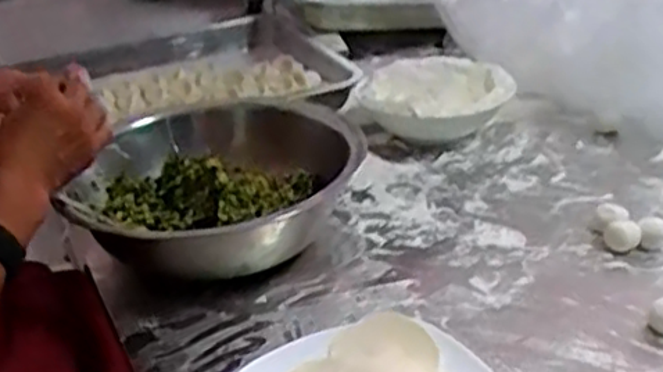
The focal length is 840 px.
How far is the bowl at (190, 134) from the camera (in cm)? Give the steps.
Opposite edges: (52, 201), (366, 156)
Physical size ≈ 29.8 cm
Apparent size = √((366 - 52)² + (201 - 156)²) = 317 px
Depth = focal length × physical size / apparent size = 840 × 29.8 / 317 = 79.0 cm
